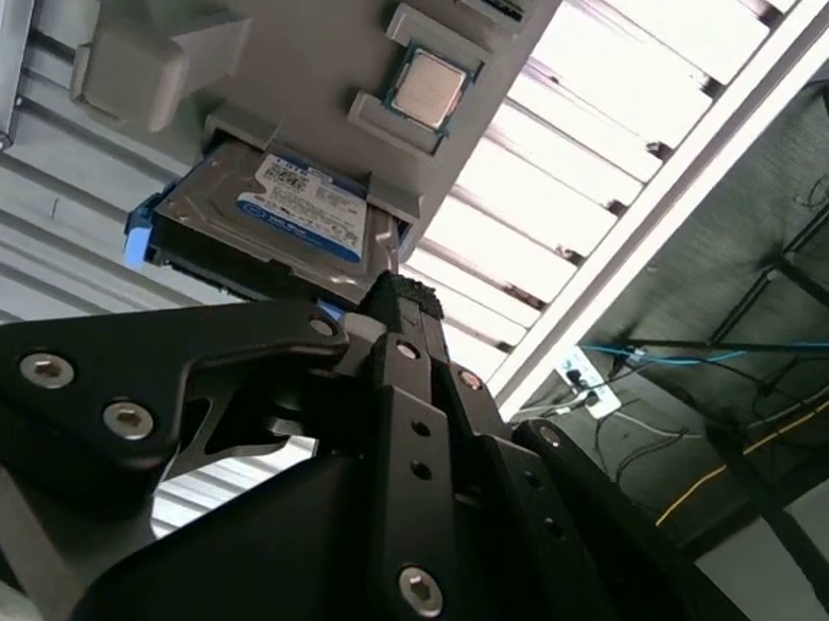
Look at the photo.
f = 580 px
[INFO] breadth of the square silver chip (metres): 0.033
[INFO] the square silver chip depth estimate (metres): 0.307
